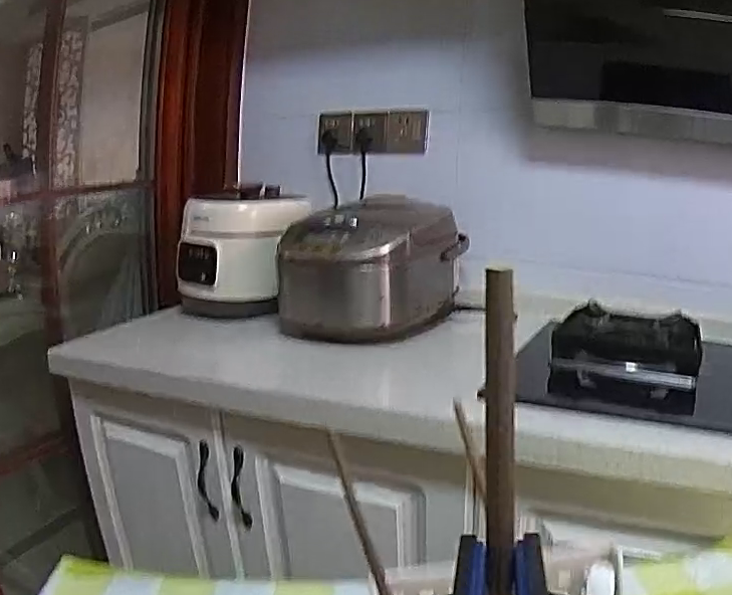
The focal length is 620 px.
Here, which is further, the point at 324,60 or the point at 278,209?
the point at 324,60

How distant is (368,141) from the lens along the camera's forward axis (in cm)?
132.7

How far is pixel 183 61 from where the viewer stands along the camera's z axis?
4.583ft

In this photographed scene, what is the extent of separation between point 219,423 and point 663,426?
1.966 ft

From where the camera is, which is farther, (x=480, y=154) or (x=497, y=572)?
(x=480, y=154)

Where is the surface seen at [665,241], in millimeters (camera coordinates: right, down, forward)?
(554, -120, 1072)

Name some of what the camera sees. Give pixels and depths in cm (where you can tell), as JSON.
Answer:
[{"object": "wood-framed glass door", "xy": [32, 224]}, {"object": "pale countertop", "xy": [323, 369], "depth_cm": 87.1}]

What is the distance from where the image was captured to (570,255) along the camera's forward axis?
45.80 inches

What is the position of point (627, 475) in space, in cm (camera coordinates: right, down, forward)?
(26.8, 18.2, 58.2)

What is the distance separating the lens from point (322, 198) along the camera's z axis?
1401 mm

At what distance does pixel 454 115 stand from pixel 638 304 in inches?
20.90

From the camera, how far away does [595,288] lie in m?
1.15

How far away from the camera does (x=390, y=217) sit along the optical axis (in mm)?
999

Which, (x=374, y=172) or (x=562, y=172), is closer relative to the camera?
(x=562, y=172)

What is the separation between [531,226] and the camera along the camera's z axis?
119.2 centimetres

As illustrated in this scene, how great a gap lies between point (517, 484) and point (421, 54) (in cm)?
92.9

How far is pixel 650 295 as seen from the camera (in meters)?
1.10

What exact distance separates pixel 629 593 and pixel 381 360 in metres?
0.51
